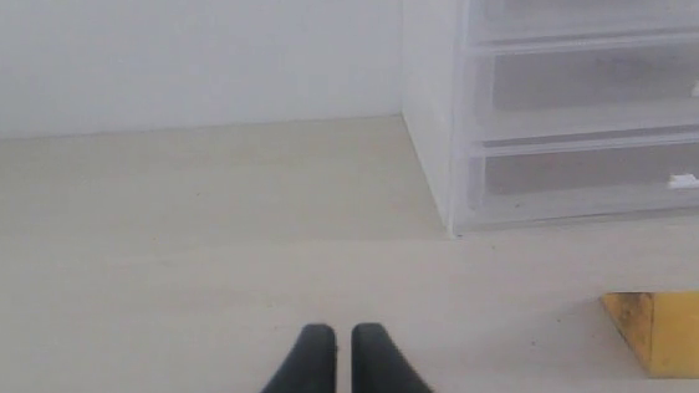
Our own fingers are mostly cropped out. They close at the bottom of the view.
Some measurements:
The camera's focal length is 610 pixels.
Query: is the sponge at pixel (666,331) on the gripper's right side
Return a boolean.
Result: True
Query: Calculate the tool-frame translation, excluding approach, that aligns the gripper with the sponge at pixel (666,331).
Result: Right 17cm, down 10cm.
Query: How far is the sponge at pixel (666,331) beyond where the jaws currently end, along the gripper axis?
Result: 19cm.
